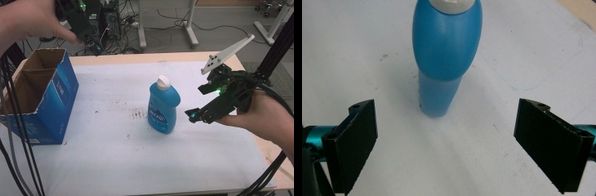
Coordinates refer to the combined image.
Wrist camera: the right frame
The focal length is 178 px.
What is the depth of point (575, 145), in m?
0.065
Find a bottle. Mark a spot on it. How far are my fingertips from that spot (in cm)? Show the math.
Where the fingertips would meet: at (440, 108), depth ~ 11.2 cm
Bottle: at (446, 57), depth ~ 13.2 cm
Ahead = object depth - fingertip depth = 13.2 - 11.2 = 2.0 cm
Right of the fingertips ~ 0.6 cm
Down from the fingertips ~ -3.6 cm
Total distance = sqrt(ahead**2 + right**2 + down**2) = sqrt(2.0**2 + 0.6**2 + (-3.6)**2) = 4.2 cm
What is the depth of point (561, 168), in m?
0.072
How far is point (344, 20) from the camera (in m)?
0.329
